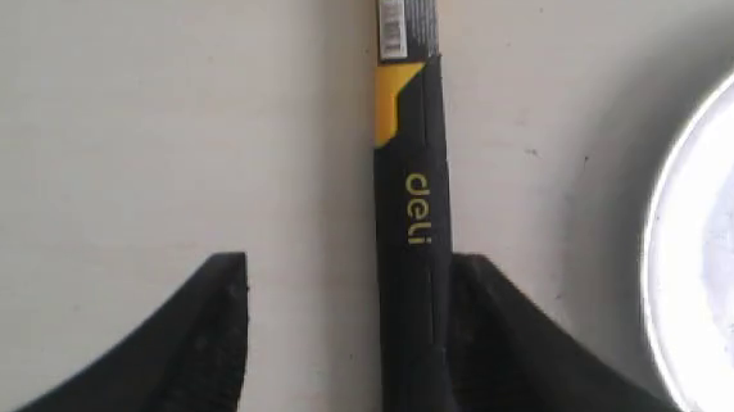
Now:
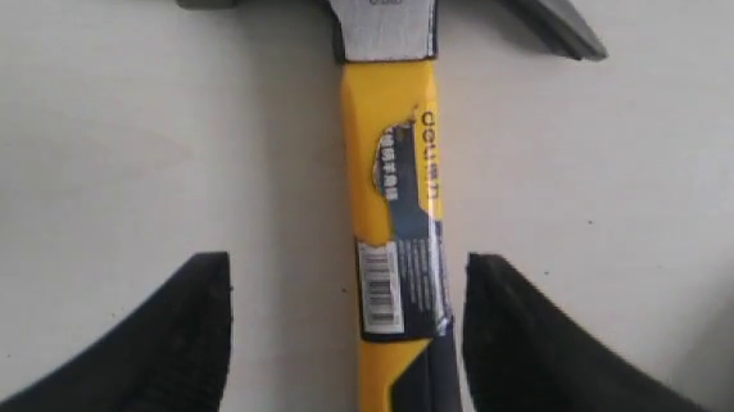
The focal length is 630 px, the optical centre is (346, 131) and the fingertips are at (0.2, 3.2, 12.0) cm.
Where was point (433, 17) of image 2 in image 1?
out of view
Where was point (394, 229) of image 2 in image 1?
out of view
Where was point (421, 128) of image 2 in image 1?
out of view
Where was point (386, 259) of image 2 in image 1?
[397, 8]
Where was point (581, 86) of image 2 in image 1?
out of view
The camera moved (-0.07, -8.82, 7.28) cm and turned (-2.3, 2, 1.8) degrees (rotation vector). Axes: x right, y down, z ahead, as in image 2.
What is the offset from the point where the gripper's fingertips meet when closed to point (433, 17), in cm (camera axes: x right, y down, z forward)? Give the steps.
In image 1: out of view, so can't triangulate
Depth by eye: about 15.5 cm
Right of the camera = (x - centre x) * depth / focal length = (433 - 346) * 15.5 / 630 = 2.1 cm
Down from the camera = (y - centre y) * depth / focal length = (17 - 131) * 15.5 / 630 = -2.8 cm
Offset = (right, down, depth) - fingertips = (2.1, -2.8, 15.5) - (0.2, 3.2, 12.0) = (1.9, -6.0, 3.5) cm
Would the fingertips close on that exact spot? no
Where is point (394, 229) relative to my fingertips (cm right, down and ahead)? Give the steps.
In image 1: out of view, so can't triangulate
Depth by eye: about 15.8 cm
Right of the camera = (x - centre x) * depth / focal length = (394 - 346) * 15.8 / 630 = 1.2 cm
Down from the camera = (y - centre y) * depth / focal length = (229 - 131) * 15.8 / 630 = 2.5 cm
Offset = (right, down, depth) - fingertips = (1.2, 2.5, 15.8) - (0.2, 3.2, 12.0) = (1.0, -0.7, 3.8) cm
Would the fingertips close on that exact spot? no
